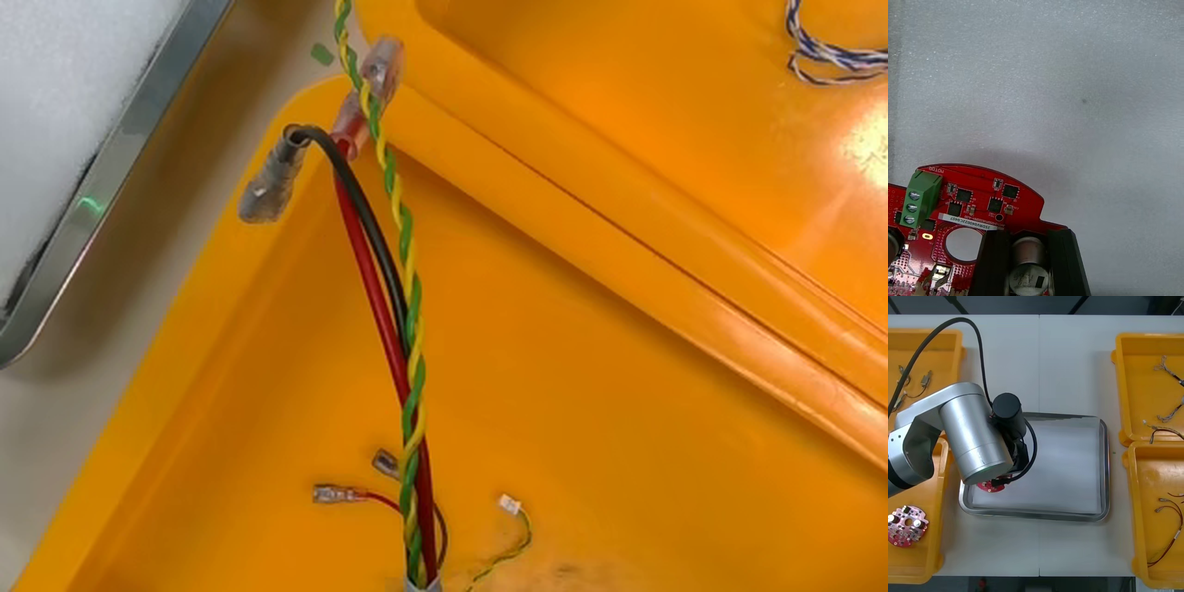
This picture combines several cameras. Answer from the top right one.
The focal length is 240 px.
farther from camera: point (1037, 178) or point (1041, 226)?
Point (1037, 178).

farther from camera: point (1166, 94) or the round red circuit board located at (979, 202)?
Point (1166, 94).

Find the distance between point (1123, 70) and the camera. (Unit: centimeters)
About 12 cm.

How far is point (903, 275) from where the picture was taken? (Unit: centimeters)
About 12 cm.

